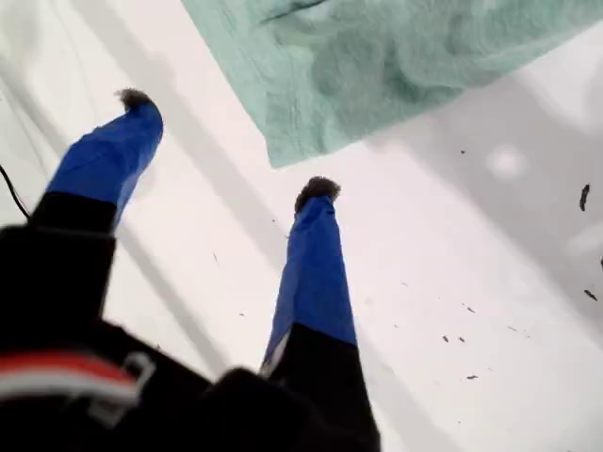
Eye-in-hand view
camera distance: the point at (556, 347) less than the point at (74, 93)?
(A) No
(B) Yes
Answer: B
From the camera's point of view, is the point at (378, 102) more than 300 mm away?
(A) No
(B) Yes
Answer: A
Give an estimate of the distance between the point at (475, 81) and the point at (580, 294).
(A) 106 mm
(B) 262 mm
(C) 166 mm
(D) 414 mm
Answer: A
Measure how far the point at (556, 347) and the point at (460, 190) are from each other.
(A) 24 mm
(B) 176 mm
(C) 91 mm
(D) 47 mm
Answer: C
